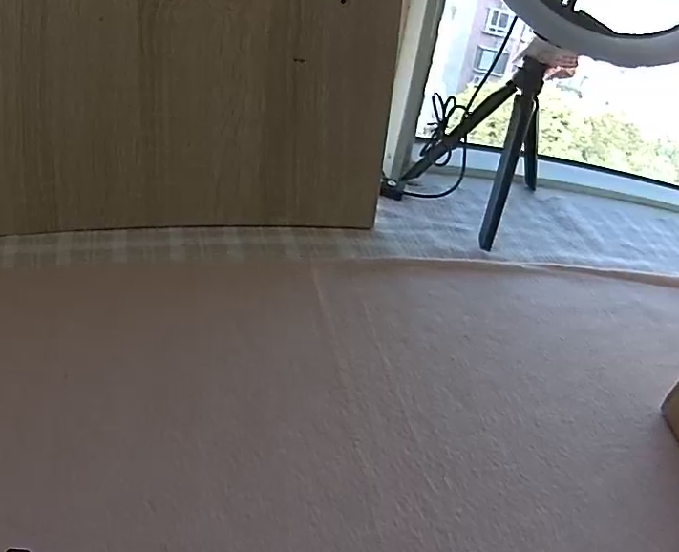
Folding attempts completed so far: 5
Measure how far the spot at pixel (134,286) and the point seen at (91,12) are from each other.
Close to 22.5 cm.

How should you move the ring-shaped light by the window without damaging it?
Hold its stand, and mind the cable.

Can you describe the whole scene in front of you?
A mostly empty pinkish cloth surface fills the foreground, with a wood-grain panel standing behind it on the left. On the right, a black tripod with a white ring-shaped top stands on a pale checked cloth beside a bright window. Trees and a building can be seen outside.

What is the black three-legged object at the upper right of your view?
A tripod stand

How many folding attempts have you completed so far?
5 attempts

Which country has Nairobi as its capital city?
Kenya

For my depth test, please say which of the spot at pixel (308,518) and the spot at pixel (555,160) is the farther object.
The spot at pixel (555,160) is deeper.

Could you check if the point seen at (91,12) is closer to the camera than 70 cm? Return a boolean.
true

